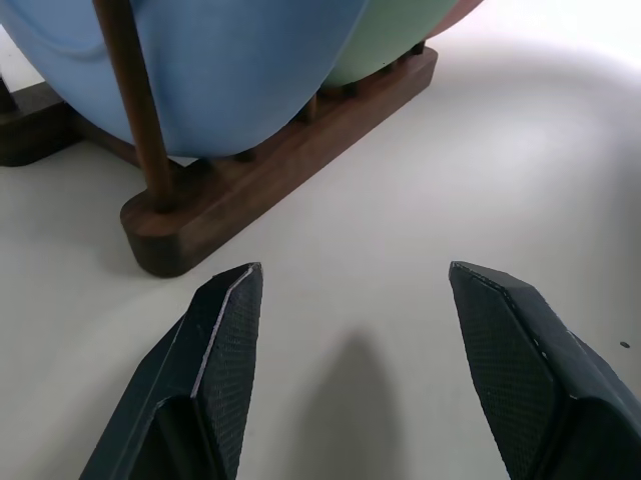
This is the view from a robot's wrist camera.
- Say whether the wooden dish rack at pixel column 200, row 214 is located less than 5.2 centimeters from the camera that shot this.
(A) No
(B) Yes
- (A)
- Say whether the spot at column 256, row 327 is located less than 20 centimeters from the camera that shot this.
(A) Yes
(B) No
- (A)
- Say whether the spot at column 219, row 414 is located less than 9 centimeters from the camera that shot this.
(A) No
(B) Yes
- (B)
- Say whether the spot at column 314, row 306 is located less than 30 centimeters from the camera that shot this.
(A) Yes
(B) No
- (A)
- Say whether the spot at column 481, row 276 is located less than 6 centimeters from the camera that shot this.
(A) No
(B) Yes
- (A)
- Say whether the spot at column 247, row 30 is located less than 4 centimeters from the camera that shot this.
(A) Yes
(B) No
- (B)
